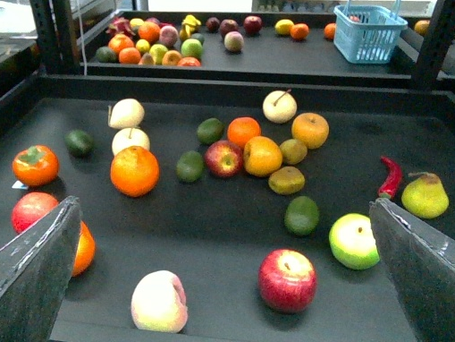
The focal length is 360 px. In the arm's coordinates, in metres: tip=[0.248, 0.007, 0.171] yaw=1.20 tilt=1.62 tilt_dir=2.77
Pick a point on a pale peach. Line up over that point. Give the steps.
Pale peach: at (159, 302)
Spot straight below the gripper: below the picture
Offset right in the picture: about -0.065 m
Offset up in the picture: about 0.228 m
Picture right, in the arm's axes = (cos(yaw), sin(yaw)) = (cos(1.20), sin(1.20)) = (0.362, 0.932)
Picture up, in the arm's axes = (-sin(yaw), cos(yaw)) = (-0.932, 0.362)
Move = offset right * picture right + offset up * picture up = -0.065 * (0.362, 0.932) + 0.228 * (-0.932, 0.362) = (-0.236, 0.022) m
New position = tip + move = (0.248, 0.007) + (-0.236, 0.022) = (0.012, 0.029) m
Length of the move = sqrt((-0.236)^2 + 0.022^2) = 0.237 m
Lined up already (within 0.02 m)? 0.237 >= 0.02, so no
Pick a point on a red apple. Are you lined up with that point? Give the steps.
Red apple: at (288, 279)
Spot straight below the gripper: below the picture
Offset right in the picture: about 0.110 m
Offset up in the picture: about 0.264 m
Picture right, in the arm's axes = (cos(yaw), sin(yaw)) = (cos(1.20), sin(1.20)) = (0.362, 0.932)
Picture up, in the arm's axes = (-sin(yaw), cos(yaw)) = (-0.932, 0.362)
Move = offset right * picture right + offset up * picture up = 0.110 * (0.362, 0.932) + 0.264 * (-0.932, 0.362) = (-0.206, 0.198) m
New position = tip + move = (0.248, 0.007) + (-0.206, 0.198) = (0.042, 0.205) m
Length of the move = sqrt((-0.206)^2 + 0.198^2) = 0.286 m
Lined up (within 0.02 m)? 0.286 >= 0.02, so no
